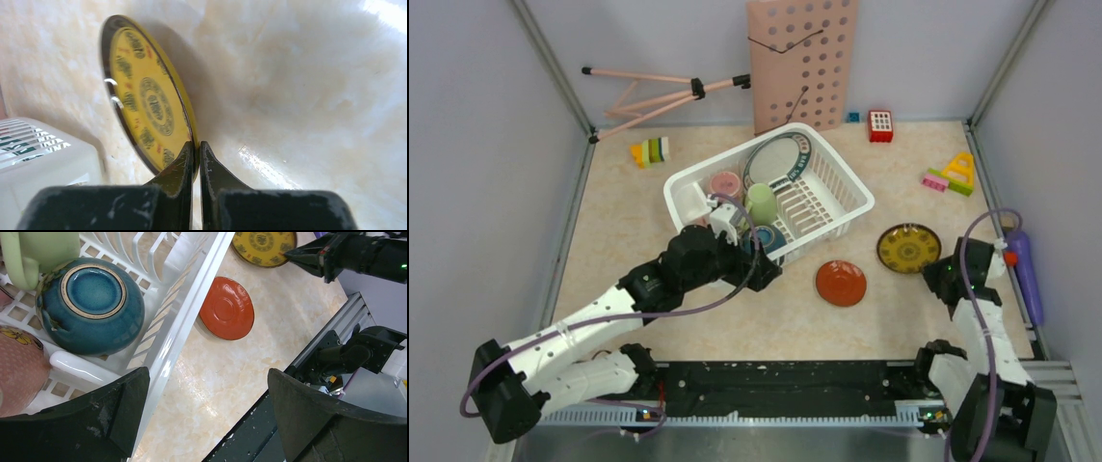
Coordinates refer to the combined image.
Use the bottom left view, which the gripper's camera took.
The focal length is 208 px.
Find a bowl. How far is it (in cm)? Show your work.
Location: (91, 304)
Opposite edges: (84, 354), (95, 259)
Size in pixels = √((95 - 84)² + (354 - 259)²) = 96 px
Actual size ≈ 10.7 cm
Distance = focal length × actual size / size in pixels = 208 × 10.7 / 96 = 23.2 cm
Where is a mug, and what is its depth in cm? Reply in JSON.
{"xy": [38, 253], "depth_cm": 21.6}
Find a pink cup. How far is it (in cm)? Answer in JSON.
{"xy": [19, 371], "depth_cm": 14.8}
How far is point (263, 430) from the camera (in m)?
0.38
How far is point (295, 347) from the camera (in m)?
0.46
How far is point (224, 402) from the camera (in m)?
0.36
